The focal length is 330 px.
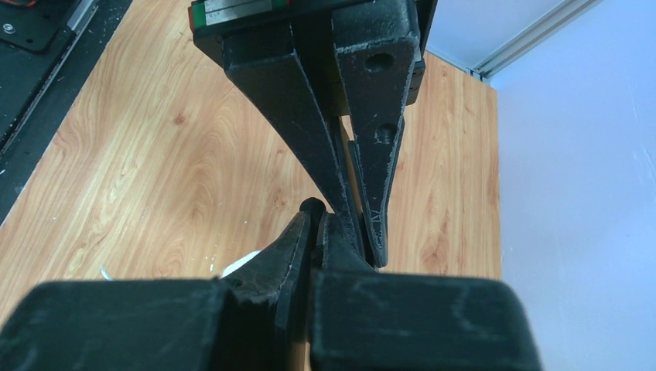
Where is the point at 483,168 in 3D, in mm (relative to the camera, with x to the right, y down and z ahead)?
(319, -29, 663)

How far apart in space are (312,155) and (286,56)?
0.147ft

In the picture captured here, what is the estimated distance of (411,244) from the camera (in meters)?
0.537

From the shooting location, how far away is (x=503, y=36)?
71.6 centimetres

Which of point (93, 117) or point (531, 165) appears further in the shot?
point (531, 165)

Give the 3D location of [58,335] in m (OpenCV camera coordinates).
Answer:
(-0.025, 0.014, 0.031)

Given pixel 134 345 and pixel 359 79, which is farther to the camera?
pixel 359 79

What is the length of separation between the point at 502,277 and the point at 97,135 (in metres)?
0.667

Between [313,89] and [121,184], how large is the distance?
1.238 feet

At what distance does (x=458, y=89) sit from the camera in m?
0.706

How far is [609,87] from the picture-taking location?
530 mm

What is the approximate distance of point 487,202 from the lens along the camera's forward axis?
2.098 ft

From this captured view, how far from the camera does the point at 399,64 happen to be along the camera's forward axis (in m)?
0.089

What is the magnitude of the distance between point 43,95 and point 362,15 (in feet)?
1.512

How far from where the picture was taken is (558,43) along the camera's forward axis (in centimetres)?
64.8

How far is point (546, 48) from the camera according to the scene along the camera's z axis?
0.670m

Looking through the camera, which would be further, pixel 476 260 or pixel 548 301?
pixel 476 260
